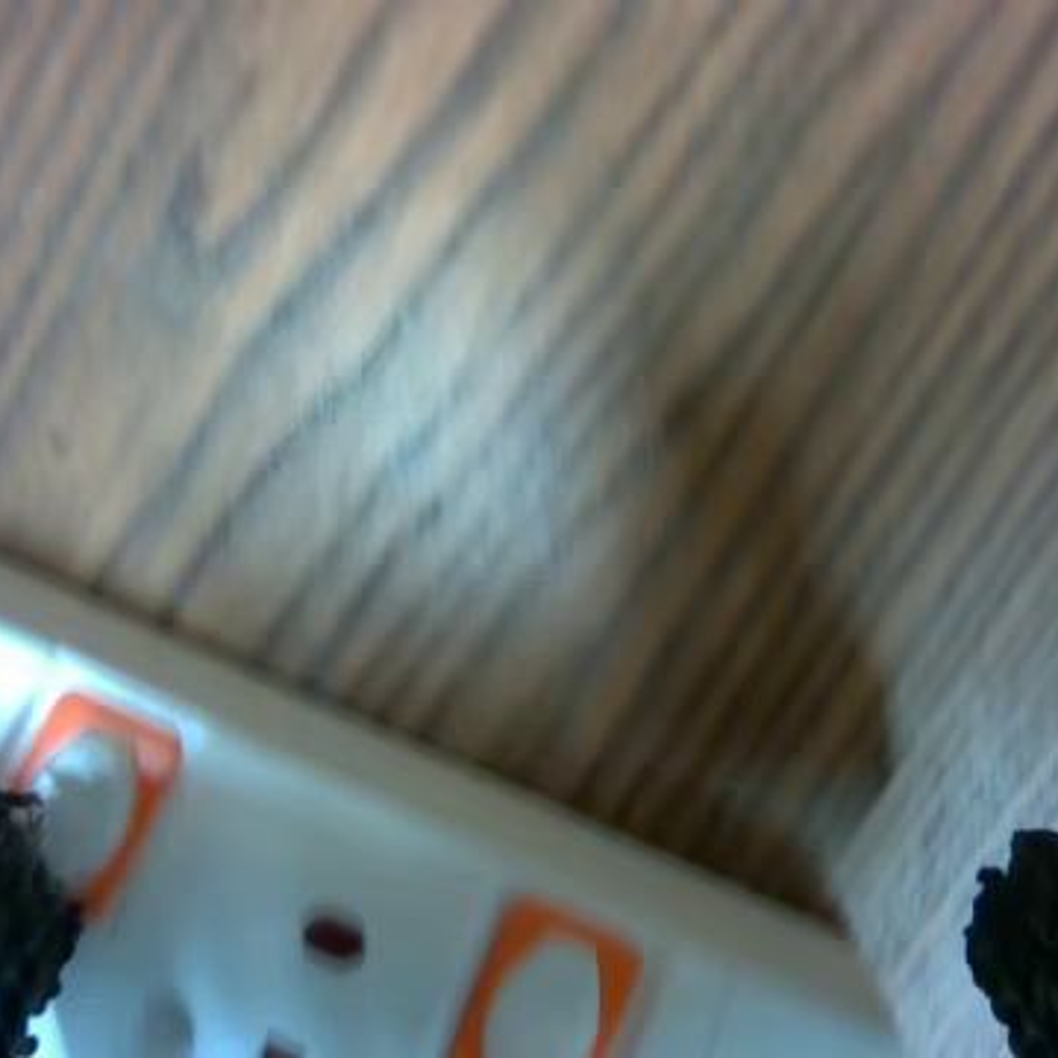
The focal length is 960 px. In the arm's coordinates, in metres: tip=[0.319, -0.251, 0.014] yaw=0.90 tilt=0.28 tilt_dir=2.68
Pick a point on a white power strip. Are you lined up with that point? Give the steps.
White power strip: at (362, 906)
Going straight down, the gripper lands at: (545, 830)
Gap right in the image ≈ -0.018 m
Gap up in the image ≈ -0.006 m
Image right, in the arm's axes = (cos(yaw), sin(yaw)) = (cos(0.90), sin(0.90)) = (0.622, 0.783)
Image up, in the arm's axes = (-sin(yaw), cos(yaw)) = (-0.783, 0.622)
Move = gap right · image right + gap up · image up = -0.018 · (0.622, 0.783) + (-0.006) · (-0.783, 0.622) = (-0.006, -0.018) m
Target = tip + move = (0.319, -0.251) + (-0.006, -0.018) = (0.313, -0.269) m
Length of the move = √((-0.006)² + (-0.018)²) = 0.019 m
Lined up (within 0.02 m)? 0.019 < 0.02, so yes
